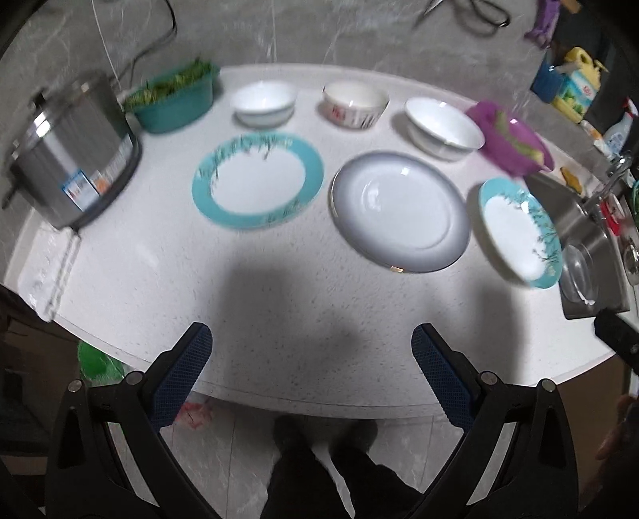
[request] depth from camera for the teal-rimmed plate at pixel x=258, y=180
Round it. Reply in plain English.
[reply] 38 cm from the camera.
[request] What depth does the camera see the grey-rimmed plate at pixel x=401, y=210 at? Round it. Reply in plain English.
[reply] Its depth is about 36 cm.
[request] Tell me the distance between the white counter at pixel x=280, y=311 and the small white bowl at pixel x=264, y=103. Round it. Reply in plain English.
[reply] About 42 cm.
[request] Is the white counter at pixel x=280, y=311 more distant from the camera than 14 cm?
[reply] Yes
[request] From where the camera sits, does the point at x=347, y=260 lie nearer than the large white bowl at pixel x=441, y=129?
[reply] Yes
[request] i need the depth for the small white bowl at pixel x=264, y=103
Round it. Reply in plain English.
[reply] About 43 cm from the camera.
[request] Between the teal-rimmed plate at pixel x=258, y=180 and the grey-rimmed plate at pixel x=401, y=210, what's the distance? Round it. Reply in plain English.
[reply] approx 23 cm
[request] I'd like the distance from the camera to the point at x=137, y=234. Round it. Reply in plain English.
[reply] 34 cm.
